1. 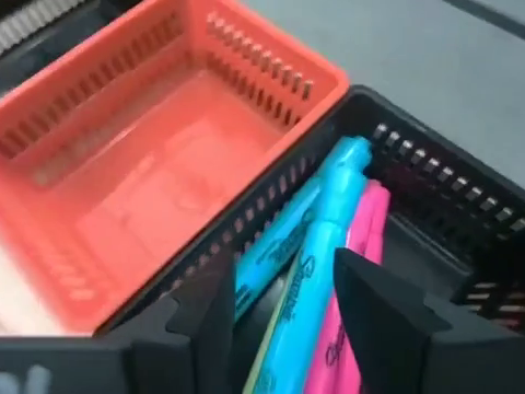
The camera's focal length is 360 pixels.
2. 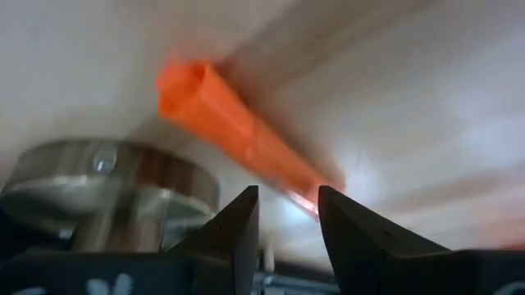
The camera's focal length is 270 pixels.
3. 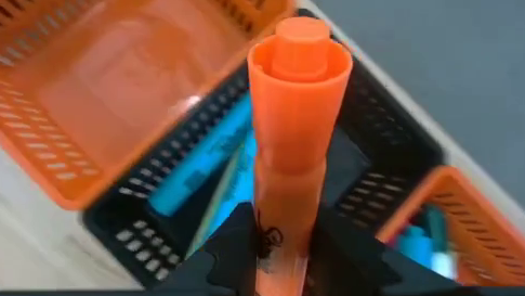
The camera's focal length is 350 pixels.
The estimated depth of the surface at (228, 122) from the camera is 19.6 cm.
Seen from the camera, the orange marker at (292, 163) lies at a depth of 7.2 cm.
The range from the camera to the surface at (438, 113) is 118.9 cm.
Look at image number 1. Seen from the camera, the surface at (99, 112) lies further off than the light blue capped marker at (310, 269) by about 5.5 cm.
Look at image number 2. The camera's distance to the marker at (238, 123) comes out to 7.8 cm.
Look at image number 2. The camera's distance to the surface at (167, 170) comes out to 11.3 cm.
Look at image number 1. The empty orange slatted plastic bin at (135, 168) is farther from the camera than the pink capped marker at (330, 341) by 6.5 cm.
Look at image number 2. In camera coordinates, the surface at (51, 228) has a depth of 12.5 cm.
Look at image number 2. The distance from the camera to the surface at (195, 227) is 14.2 cm.
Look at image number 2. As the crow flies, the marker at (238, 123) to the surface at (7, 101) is 7.9 cm.
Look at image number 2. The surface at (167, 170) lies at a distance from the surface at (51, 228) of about 6.8 cm.
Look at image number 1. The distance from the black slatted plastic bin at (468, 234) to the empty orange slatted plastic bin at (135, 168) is 17.8 cm.
